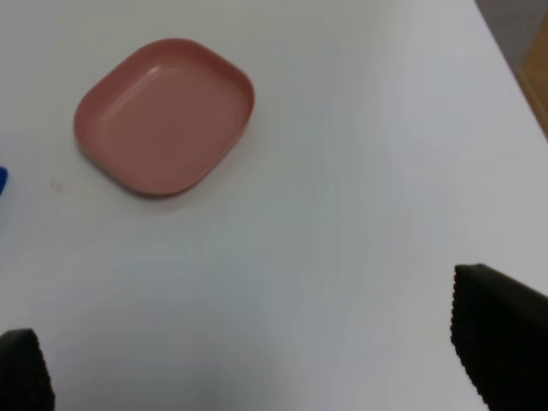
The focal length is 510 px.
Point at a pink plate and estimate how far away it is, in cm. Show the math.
Location: (163, 116)
Edge pixels: (107, 174), (222, 58)
Apparent size = √((222 − 107)² + (174 − 58)²) = 163 px
Real size ≈ 14.7 cm
Depth = focal length × real size ÷ apparent size = 510 × 14.7 ÷ 163 = 46.0 cm
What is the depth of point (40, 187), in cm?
42.1
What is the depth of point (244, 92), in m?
0.454
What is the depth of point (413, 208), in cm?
38.6
